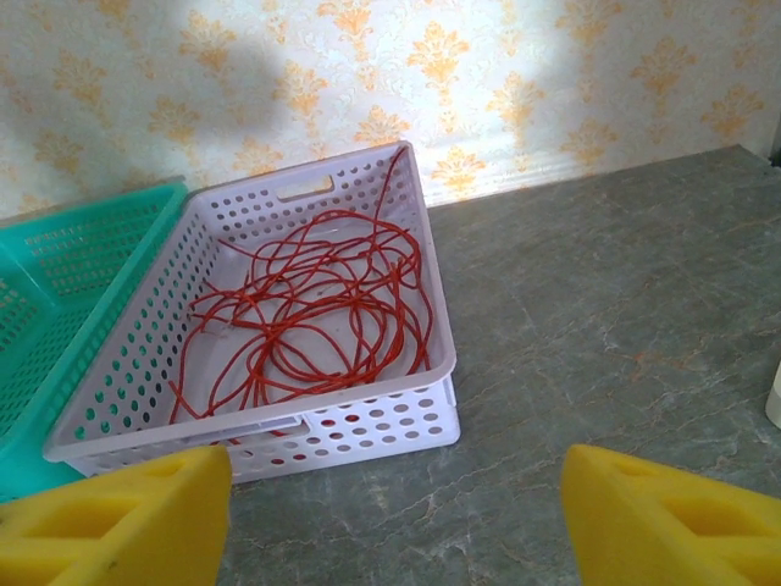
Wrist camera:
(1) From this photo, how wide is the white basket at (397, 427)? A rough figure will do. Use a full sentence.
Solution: The white basket at (397, 427) measures 25 centimetres across.
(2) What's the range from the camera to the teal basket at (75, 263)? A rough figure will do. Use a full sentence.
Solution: The distance from the camera to the teal basket at (75, 263) comes out to 55 centimetres.
